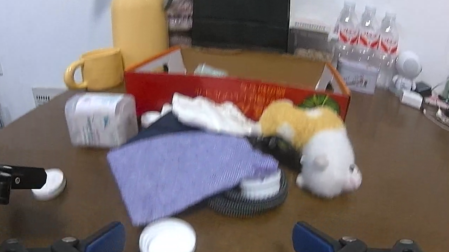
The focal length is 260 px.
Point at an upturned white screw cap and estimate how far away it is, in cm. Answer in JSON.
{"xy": [167, 249], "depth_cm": 17.7}
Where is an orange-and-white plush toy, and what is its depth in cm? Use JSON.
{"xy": [319, 143], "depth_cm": 24.5}
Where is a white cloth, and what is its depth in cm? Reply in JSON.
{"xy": [210, 114], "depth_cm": 30.4}
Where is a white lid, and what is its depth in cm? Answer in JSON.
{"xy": [262, 184], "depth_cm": 22.5}
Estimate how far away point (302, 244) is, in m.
0.121
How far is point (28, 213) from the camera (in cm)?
21.6
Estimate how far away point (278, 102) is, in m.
0.303
